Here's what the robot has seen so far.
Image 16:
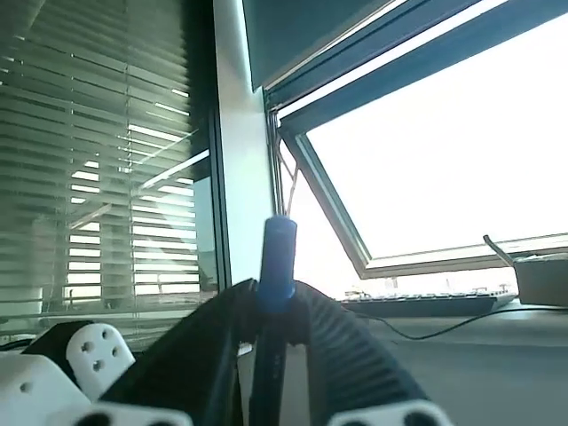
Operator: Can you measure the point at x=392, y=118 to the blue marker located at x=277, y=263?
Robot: That's roughly 82 centimetres.
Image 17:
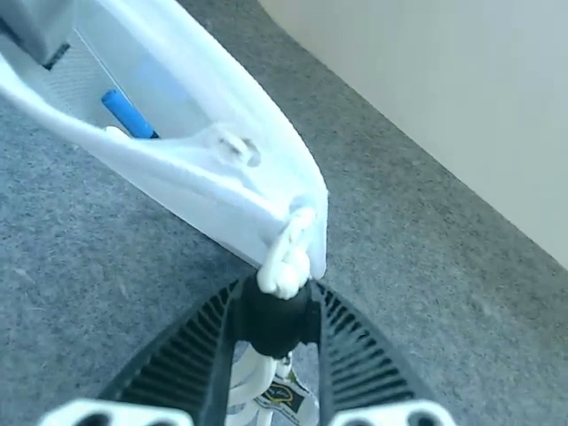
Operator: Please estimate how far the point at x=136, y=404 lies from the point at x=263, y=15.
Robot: Somewhere around 56 centimetres.
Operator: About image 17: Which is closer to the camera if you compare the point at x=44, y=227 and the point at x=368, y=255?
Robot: The point at x=44, y=227 is closest.
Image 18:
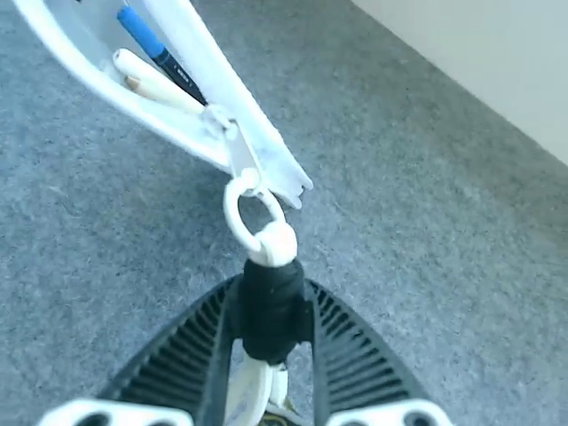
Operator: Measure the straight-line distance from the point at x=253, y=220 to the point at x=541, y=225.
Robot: Around 25 centimetres.
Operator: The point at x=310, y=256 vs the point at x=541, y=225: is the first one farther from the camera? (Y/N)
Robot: N
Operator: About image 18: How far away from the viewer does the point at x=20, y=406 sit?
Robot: The point at x=20, y=406 sits about 20 centimetres away.
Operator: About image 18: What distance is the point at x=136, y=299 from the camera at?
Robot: That's 25 centimetres.
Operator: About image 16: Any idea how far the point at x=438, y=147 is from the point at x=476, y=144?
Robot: The distance is about 7 centimetres.
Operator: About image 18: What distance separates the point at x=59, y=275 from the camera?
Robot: The point at x=59, y=275 sits about 24 centimetres away.
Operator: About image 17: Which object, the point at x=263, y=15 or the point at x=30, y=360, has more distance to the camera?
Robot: The point at x=263, y=15, by depth.
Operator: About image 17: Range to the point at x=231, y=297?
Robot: About 12 centimetres.
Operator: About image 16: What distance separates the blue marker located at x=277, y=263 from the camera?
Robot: It's roughly 12 centimetres from the lens.
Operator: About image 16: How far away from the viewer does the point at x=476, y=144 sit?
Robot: Its depth is about 78 centimetres.
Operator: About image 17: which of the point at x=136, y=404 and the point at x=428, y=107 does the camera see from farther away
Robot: Probably the point at x=428, y=107.
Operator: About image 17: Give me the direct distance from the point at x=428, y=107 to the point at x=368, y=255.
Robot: Looks like 19 centimetres.
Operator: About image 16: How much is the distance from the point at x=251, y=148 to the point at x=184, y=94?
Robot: About 20 centimetres apart.
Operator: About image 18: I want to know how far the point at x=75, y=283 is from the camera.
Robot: Roughly 24 centimetres.
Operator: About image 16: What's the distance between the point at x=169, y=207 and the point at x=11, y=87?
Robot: roughly 35 centimetres
